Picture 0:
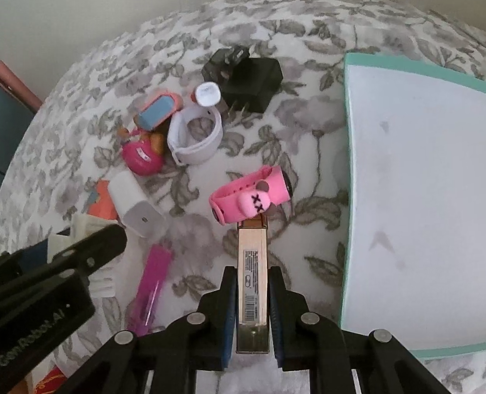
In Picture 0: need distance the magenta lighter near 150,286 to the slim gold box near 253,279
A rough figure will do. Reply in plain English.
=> About 10 cm apart.
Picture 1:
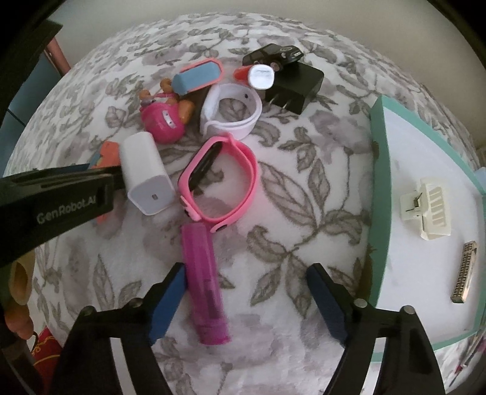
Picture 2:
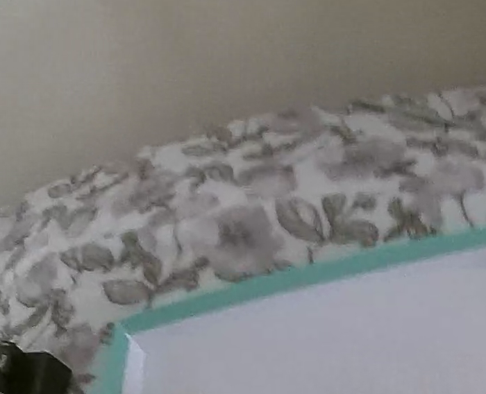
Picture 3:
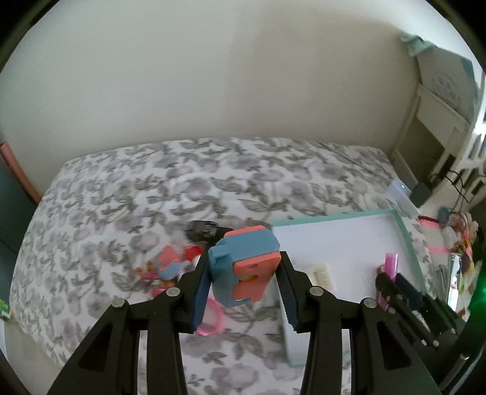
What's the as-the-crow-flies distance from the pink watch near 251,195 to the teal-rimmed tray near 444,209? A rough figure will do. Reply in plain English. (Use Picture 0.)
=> I'd say 14 cm.
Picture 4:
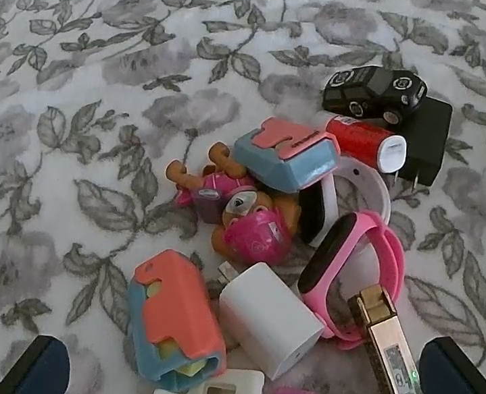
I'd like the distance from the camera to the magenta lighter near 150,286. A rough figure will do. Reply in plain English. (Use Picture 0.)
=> About 17 cm.
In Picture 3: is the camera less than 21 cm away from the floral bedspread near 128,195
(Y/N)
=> N.
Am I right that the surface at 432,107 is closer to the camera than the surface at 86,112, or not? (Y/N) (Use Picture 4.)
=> Y.
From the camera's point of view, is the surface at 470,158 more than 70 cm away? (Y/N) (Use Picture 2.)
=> N.
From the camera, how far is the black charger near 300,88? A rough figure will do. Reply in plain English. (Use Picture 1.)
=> 13 cm.
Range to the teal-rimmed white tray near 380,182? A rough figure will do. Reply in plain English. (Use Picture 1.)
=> That's 12 cm.
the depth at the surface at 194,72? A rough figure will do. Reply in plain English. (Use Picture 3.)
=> That's 38 cm.
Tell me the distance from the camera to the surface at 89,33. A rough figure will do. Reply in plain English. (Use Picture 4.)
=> It's roughly 37 cm from the lens.
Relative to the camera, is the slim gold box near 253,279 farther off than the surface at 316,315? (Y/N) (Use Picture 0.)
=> Y.
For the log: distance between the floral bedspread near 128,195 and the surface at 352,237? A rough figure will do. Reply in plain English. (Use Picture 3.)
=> Somewhere around 51 cm.
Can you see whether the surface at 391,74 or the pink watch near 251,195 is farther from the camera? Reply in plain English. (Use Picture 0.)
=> The more distant is the surface at 391,74.
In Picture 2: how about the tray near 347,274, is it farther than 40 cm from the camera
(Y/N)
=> N.
